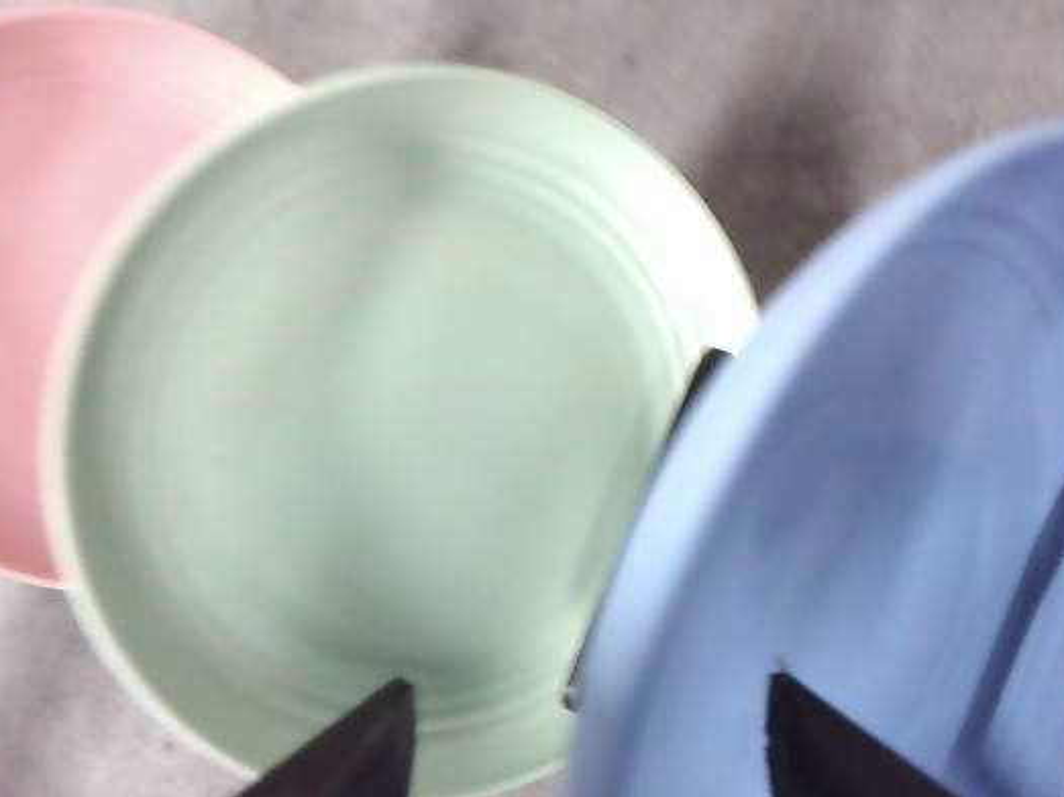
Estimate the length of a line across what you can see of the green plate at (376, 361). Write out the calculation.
Physical size ~ 19.1 cm
Edges: (219, 757), (519, 80)
Size in pixels = sqrt((519 - 219)**2 + (757 - 80)**2) = 740 px
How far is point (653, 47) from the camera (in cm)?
35.8
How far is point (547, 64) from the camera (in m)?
0.381
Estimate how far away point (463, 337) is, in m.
0.277
